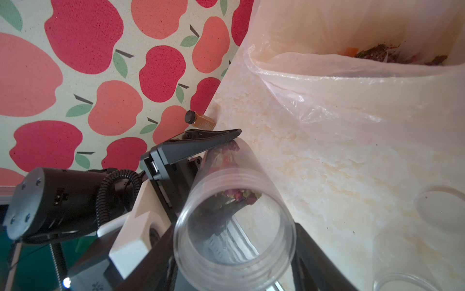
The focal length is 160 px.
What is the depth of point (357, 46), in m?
0.32
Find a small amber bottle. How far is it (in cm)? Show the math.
Location: (201, 121)
Edges: (185, 115), (214, 126)
Size in pixels = √((214 - 185)² + (126 - 115)²) = 31 px
Physical size ≈ 11.3 cm
Distance from the camera = focal length × physical size / size in pixels = 160 × 11.3 / 31 = 58.3 cm
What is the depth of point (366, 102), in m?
0.14
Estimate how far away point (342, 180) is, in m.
0.33
